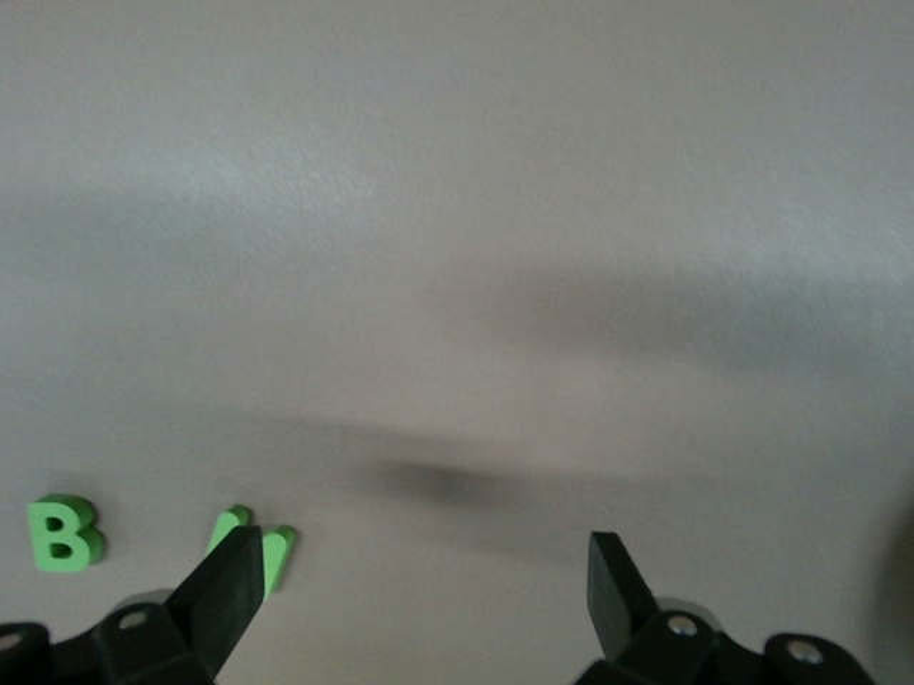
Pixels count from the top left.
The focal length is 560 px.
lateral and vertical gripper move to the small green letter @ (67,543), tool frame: 0.151 metres to the left; 0.023 metres down
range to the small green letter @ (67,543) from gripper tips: 0.163 metres
